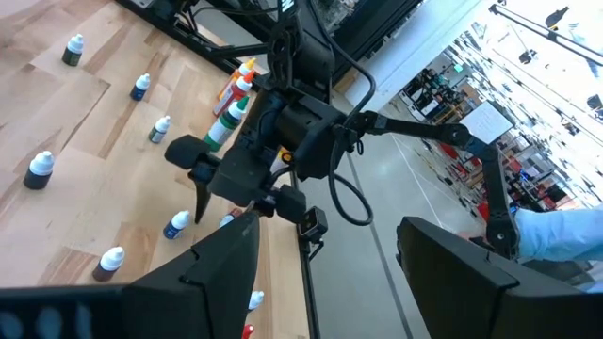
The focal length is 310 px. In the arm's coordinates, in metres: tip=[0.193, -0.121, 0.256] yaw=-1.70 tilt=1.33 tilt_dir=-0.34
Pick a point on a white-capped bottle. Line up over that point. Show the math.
White-capped bottle: pixel (39, 173)
Spot straight below the gripper: below the picture
Offset right in the picture ≈ -0.142 m
Offset up in the picture ≈ 0.153 m
Picture right, in the arm's axes = (cos(yaw), sin(yaw)) = (cos(-1.70), sin(-1.70)) = (-0.129, -0.992)
Picture up, in the arm's axes = (-sin(yaw), cos(yaw)) = (0.992, -0.129)
Move = offset right × picture right + offset up × picture up = -0.142 × (-0.129, -0.992) + 0.153 × (0.992, -0.129) = (0.170, 0.121) m
New position = tip + move = (0.193, -0.121) + (0.170, 0.121) = (0.363, 0.000) m
Length of the move = √(0.170² + 0.121²) = 0.209 m
Lined up before the move (within 0.02 m)? 0.209 ≥ 0.02, so no
